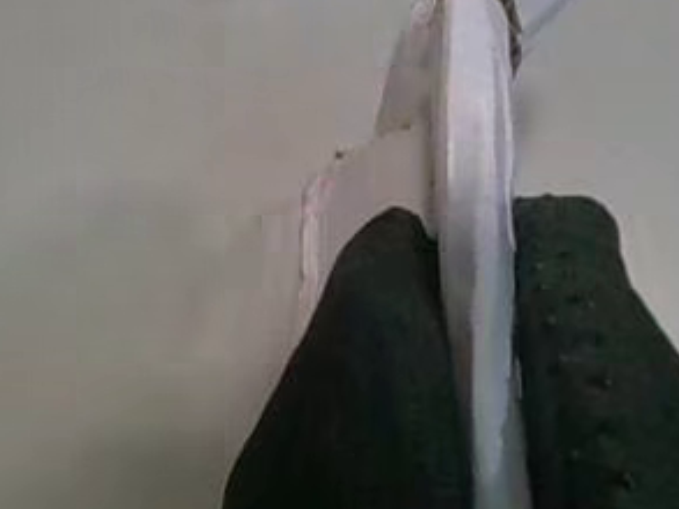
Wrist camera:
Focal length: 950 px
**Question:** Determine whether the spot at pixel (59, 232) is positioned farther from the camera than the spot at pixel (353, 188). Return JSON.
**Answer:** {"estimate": true}

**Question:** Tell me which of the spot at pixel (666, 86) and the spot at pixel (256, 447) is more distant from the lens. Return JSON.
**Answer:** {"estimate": "spot at pixel (666, 86)"}

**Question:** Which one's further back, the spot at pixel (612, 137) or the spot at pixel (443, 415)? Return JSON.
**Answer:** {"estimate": "spot at pixel (612, 137)"}

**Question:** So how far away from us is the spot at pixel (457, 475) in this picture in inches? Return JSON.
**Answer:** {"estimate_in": 2.5}

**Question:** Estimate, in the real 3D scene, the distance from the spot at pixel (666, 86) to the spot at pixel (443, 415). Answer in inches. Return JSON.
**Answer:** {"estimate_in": 5.8}

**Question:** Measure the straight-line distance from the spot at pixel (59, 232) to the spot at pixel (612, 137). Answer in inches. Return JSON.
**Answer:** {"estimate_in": 4.2}

